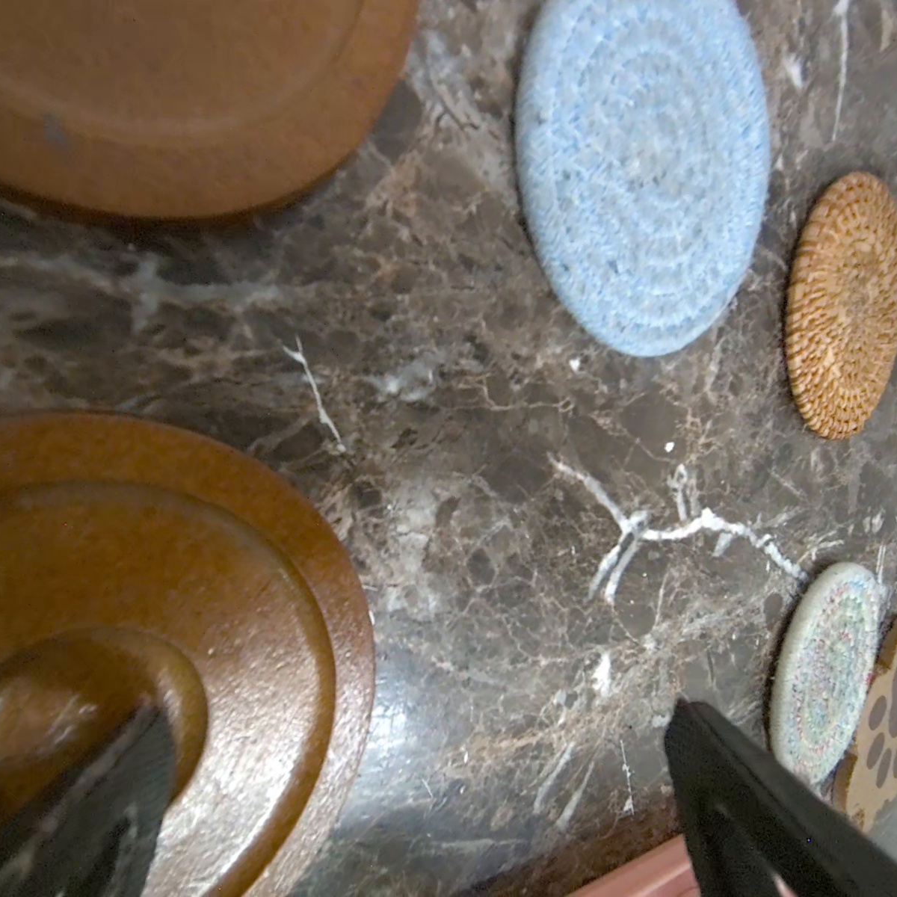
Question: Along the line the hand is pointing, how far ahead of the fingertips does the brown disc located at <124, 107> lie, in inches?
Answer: About 1.2in along the axis.

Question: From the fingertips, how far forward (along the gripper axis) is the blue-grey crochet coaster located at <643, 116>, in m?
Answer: Looks like 0.101m.

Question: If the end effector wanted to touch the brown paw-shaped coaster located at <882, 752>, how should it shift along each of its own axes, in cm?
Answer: The hand-frame displacement from the fingertips to the brown paw-shaped coaster located at <882, 752> is 29.1cm to the right, 21.4cm down and 13.8cm forward.

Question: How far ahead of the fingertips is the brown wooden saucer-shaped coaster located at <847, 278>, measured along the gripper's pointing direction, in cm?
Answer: 16.0cm ahead.

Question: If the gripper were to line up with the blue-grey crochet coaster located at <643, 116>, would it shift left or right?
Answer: The blue-grey crochet coaster located at <643, 116>? right.

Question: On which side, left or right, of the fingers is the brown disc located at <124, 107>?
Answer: I'm going with left.

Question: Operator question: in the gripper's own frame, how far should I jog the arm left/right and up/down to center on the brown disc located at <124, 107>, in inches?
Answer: The in-plane displacement from the gripper axis to the brown disc located at <124, 107> amounts to 1.8in to the left and 3.8in up.

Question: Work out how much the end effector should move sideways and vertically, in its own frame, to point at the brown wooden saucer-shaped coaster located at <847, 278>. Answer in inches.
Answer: It's 7.2in to the right and 2.0in up in the gripper's frame.

